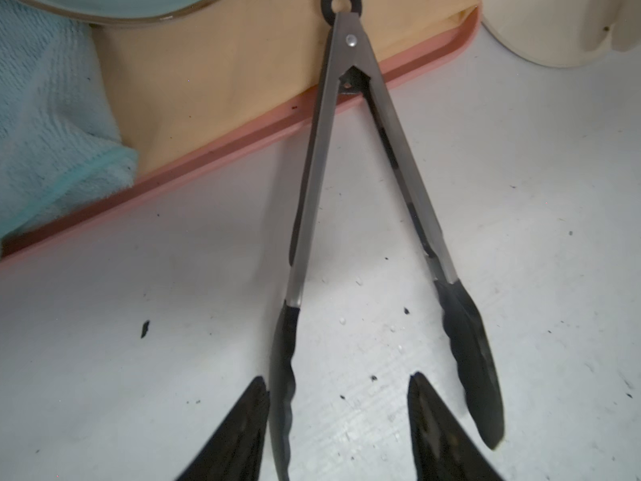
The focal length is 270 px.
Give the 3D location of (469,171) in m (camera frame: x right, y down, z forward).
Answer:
(0.099, -0.043, 0.173)

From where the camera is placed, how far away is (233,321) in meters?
0.160

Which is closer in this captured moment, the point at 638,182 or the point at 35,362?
the point at 35,362

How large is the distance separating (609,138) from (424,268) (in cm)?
16.3

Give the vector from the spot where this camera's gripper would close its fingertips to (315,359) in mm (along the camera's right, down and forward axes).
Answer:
(-7, 18, 67)

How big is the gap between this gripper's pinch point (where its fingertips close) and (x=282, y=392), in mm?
64

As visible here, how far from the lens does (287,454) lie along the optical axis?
15.5cm

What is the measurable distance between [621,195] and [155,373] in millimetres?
322

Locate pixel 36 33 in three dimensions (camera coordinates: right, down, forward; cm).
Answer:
(-14.0, -9.6, 13.9)

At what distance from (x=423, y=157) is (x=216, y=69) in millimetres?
132

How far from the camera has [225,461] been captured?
2.60 inches

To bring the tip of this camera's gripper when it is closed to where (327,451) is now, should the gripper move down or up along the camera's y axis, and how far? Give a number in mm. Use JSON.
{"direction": "down", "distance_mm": 68}

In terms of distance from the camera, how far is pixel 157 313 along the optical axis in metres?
0.158

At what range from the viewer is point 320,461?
161mm

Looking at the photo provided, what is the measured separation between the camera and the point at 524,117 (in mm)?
176

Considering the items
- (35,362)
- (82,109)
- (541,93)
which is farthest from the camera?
(541,93)

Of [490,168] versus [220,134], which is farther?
[490,168]

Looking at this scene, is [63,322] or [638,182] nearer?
[63,322]

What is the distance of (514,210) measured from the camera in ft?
0.570

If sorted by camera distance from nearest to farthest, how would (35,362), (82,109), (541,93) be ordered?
(82,109) → (35,362) → (541,93)

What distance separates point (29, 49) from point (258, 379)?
0.186m

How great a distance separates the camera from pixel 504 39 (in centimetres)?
17.4

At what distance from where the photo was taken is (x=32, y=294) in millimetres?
154

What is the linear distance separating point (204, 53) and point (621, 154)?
28.4cm

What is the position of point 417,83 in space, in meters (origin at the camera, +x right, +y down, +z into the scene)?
(0.064, -0.097, 0.173)

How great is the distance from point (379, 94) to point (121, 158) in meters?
0.128

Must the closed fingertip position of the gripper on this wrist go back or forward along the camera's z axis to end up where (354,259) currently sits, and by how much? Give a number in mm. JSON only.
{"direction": "forward", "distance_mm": 70}
